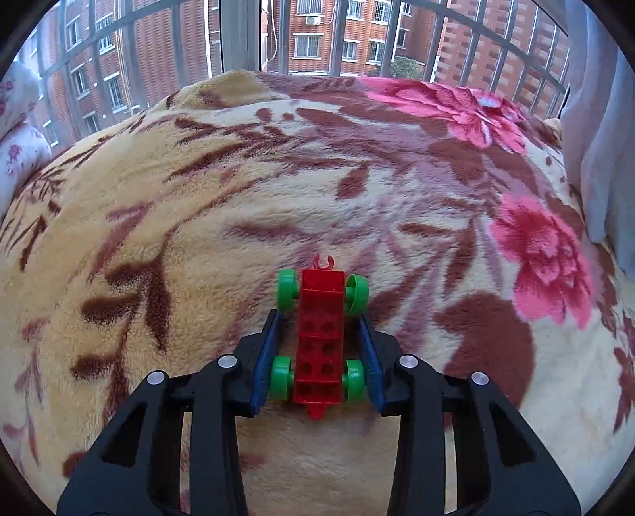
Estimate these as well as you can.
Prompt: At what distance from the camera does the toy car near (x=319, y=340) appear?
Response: 9.9 centimetres.

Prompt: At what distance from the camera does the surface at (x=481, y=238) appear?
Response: 16.1 centimetres.

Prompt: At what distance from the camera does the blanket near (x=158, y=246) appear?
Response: 13.0 centimetres.

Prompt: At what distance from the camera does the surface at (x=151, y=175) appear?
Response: 17.3 centimetres.

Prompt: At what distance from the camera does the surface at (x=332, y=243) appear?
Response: 14.6 centimetres.

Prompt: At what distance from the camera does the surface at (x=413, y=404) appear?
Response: 5.8 centimetres.

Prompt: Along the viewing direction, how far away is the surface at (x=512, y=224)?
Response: 17.5 centimetres.

